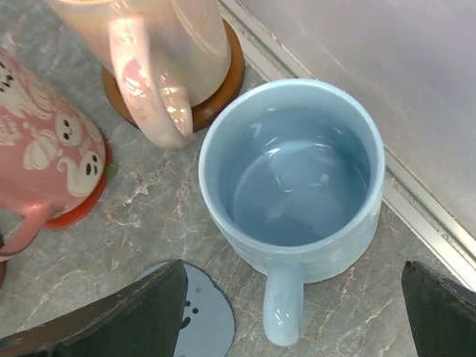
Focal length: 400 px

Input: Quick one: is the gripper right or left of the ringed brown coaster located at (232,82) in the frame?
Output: right
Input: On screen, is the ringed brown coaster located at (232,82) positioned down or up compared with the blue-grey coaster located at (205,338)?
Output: up
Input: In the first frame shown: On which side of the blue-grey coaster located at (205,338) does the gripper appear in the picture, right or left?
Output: right
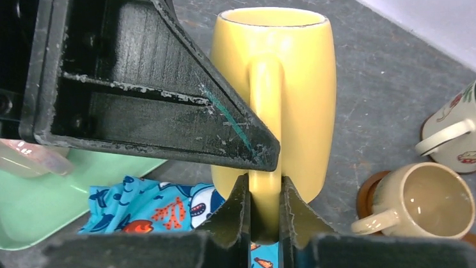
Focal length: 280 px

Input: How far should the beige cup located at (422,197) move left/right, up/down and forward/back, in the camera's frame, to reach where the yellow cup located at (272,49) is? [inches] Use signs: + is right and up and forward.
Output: -7.6, 4.1, -9.0
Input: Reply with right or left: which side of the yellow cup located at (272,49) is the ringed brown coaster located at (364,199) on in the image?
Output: right
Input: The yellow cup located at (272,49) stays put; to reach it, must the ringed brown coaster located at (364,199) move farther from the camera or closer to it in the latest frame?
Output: closer
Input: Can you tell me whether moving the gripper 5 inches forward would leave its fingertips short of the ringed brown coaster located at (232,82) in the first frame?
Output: Yes
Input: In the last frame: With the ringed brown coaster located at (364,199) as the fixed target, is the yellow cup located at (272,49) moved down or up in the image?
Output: down
